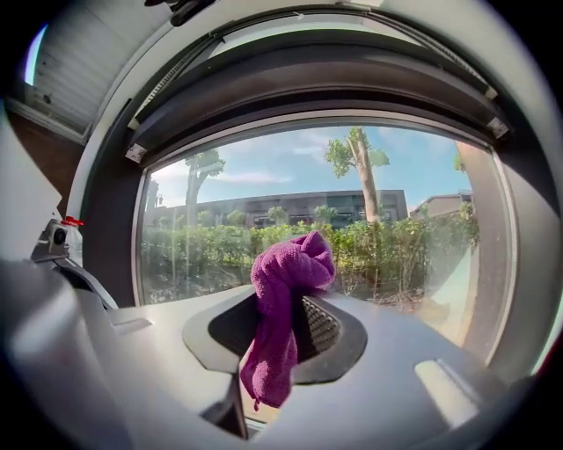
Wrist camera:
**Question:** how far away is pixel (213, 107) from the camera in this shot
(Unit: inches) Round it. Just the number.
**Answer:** 6

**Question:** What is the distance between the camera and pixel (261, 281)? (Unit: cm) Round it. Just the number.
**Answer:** 9

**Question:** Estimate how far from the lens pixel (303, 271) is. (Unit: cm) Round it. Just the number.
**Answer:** 9

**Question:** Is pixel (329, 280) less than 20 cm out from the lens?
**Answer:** yes

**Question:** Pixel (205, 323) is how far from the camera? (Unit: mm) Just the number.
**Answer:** 44

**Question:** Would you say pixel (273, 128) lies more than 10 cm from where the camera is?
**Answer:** yes

